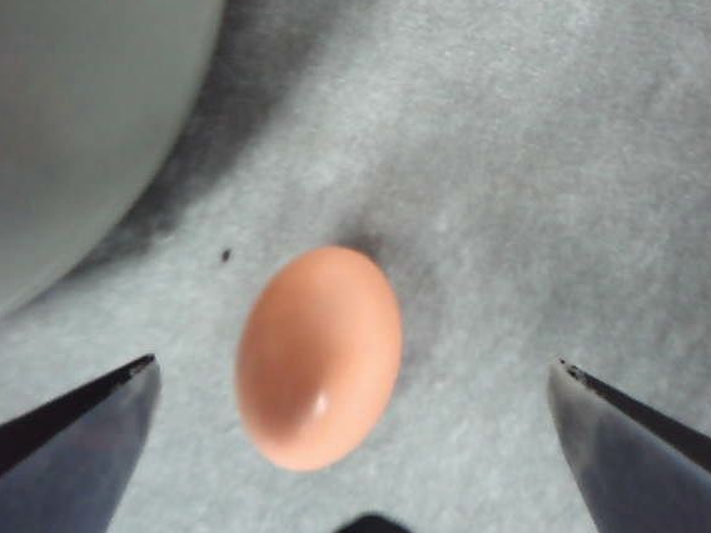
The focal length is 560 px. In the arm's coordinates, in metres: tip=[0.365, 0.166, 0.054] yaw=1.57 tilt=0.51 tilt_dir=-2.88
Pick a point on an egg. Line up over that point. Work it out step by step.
Egg: at (319, 358)
Spot straight below the gripper: (368, 369)
Gap right in the image ≈ -0.012 m
Gap up in the image ≈ 0.003 m
Image right, in the arm's axes = (cos(yaw), sin(yaw)) = (cos(1.57), sin(1.57)) = (0.001, 1.000)
Image up, in the arm's axes = (-sin(yaw), cos(yaw)) = (-1.000, 0.001)
Move = gap right × image right + gap up × image up = -0.012 × (0.001, 1.000) + 0.003 × (-1.000, 0.001) = (-0.003, -0.012) m
New position = tip + move = (0.365, 0.166) + (-0.003, -0.012) = (0.362, 0.154) m
Distance to move = √((-0.003)² + (-0.012)²) = 0.012 m
Lined up already (within 0.02 m)? 0.012 < 0.02, so yes
